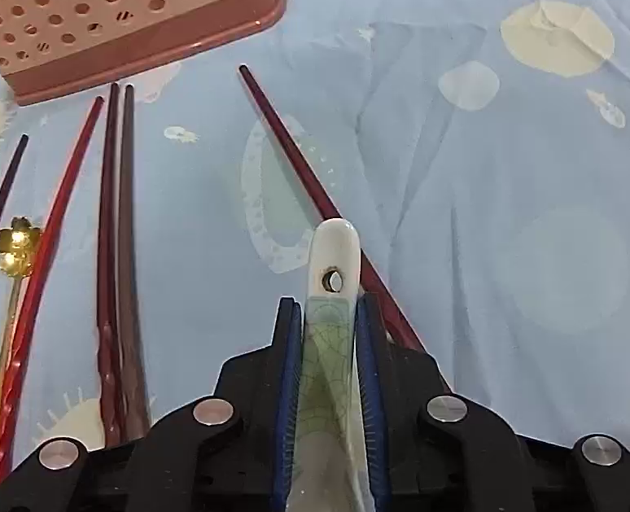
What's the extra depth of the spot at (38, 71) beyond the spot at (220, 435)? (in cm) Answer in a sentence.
The depth of the spot at (38, 71) minus the depth of the spot at (220, 435) comes out to 18 cm.
